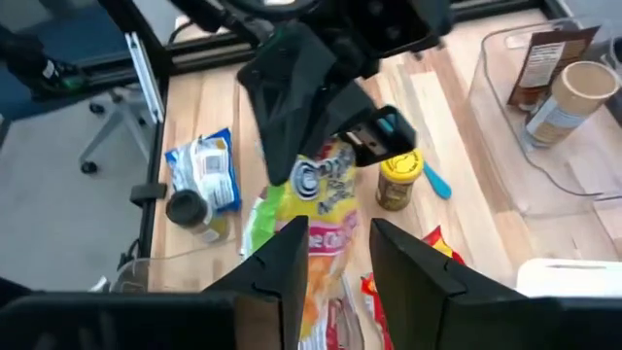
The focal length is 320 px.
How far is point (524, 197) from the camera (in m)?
0.439
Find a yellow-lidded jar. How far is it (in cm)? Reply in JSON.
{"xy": [400, 168], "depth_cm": 36.2}
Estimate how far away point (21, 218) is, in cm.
149.8
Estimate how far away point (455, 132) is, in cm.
49.8
